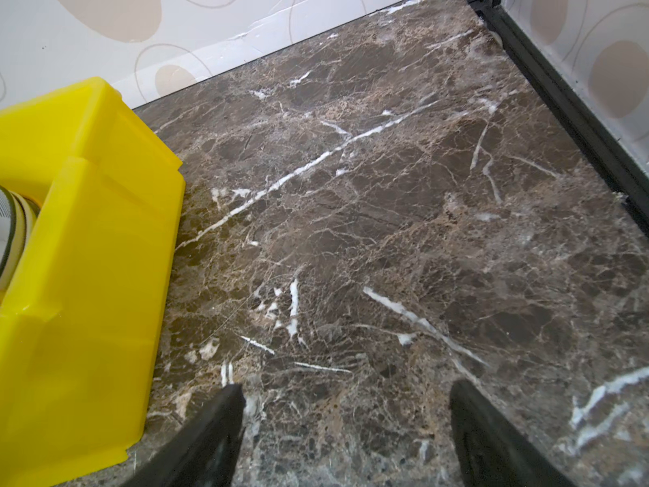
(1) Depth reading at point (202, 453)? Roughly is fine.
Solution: ~7 centimetres
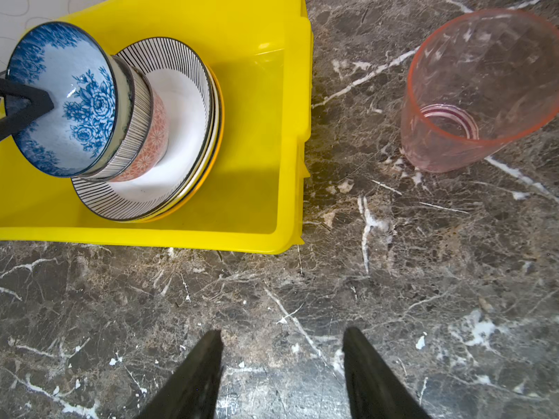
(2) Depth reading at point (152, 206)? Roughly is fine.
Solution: ~25 centimetres
